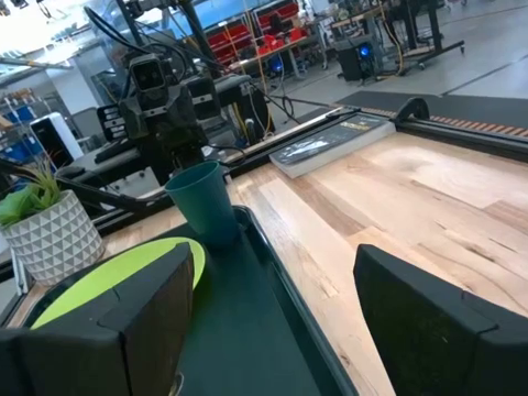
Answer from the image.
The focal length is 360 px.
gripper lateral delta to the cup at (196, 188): left by 0.069 metres
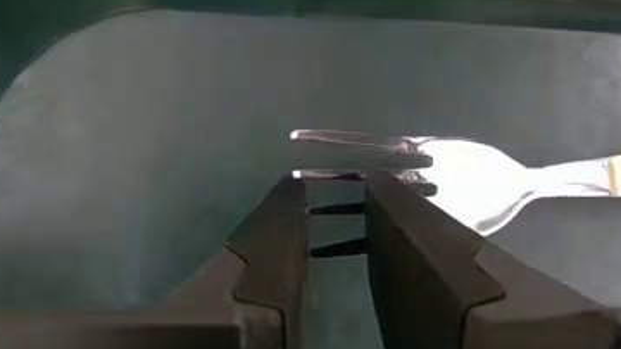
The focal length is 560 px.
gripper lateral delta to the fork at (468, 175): right by 0.039 metres
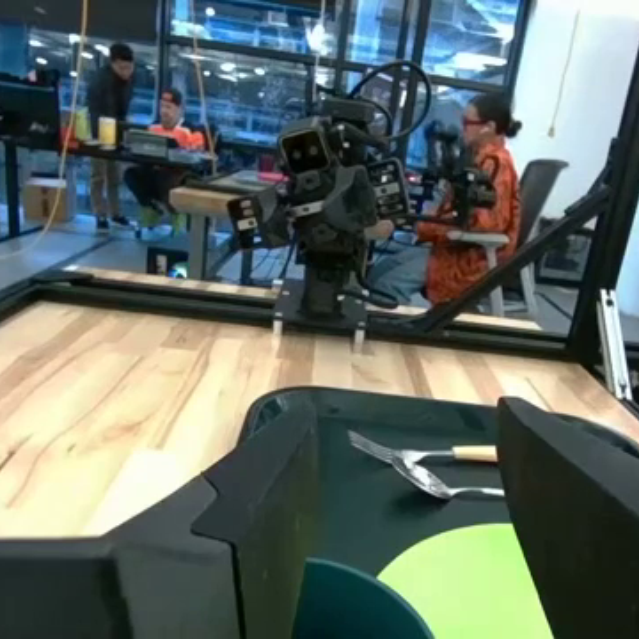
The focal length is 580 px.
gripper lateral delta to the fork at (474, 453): right by 0.095 metres
